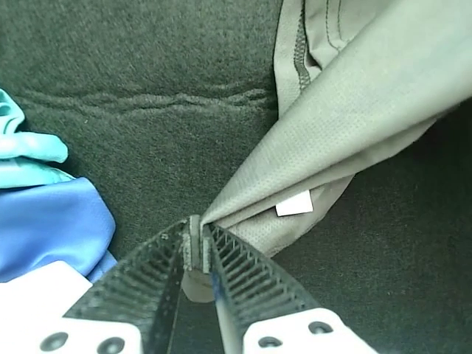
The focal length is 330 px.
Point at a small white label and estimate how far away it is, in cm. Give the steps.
Position in the image: (295, 203)
Edges: (275, 208), (311, 200)
Apparent size = √((311 - 275)² + (208 - 200)²) = 37 px
Physical size ≈ 1.7 cm
Distance = focal length × physical size / apparent size = 330 × 1.7 / 37 = 15.2 cm
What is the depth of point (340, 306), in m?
0.21
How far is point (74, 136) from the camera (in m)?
0.20
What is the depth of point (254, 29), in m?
0.18
